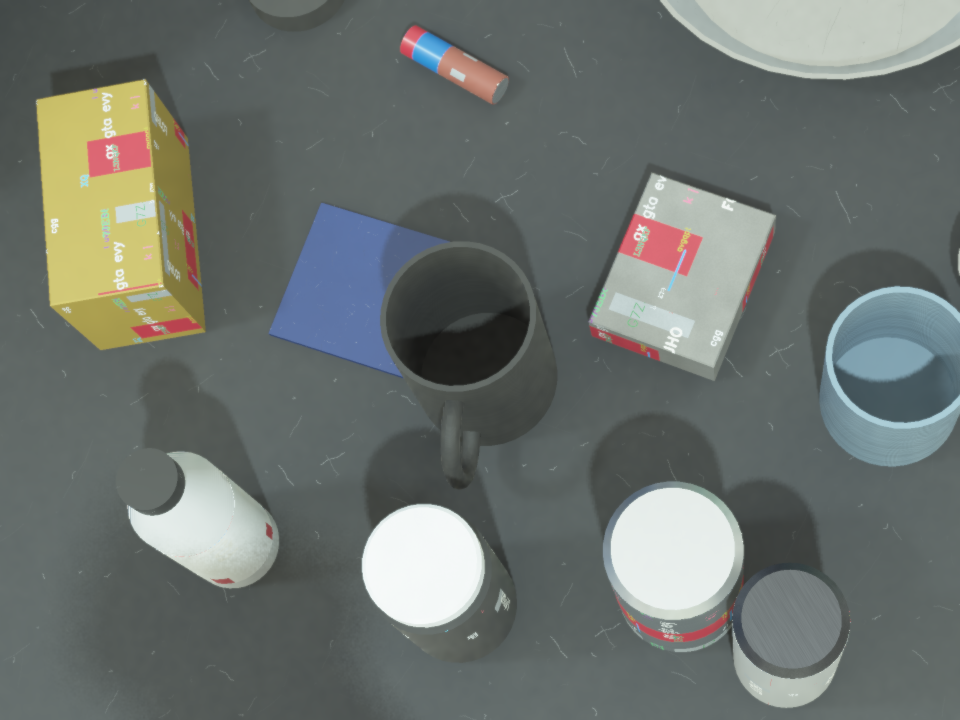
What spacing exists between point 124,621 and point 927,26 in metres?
0.561

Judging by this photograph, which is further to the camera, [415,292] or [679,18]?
[679,18]

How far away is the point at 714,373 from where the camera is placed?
3.298ft

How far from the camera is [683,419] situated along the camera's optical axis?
1.016m

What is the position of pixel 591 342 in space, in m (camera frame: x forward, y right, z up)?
(1.035, 0.062, 0.010)

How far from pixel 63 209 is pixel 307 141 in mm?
157

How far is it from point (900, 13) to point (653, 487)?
13.78 inches

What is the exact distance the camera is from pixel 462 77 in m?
1.074

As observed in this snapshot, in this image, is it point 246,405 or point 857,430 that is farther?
point 246,405

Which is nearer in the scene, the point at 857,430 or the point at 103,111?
the point at 857,430

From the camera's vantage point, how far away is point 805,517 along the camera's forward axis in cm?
99.2

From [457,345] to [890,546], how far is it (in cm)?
25.9

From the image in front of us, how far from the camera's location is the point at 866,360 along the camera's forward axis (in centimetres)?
100.7

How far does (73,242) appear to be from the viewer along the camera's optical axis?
3.288 ft

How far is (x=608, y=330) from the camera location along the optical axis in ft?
3.314

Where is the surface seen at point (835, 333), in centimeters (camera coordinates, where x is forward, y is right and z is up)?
(93.4, 17.8, 1.3)

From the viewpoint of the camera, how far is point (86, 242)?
1.001 metres
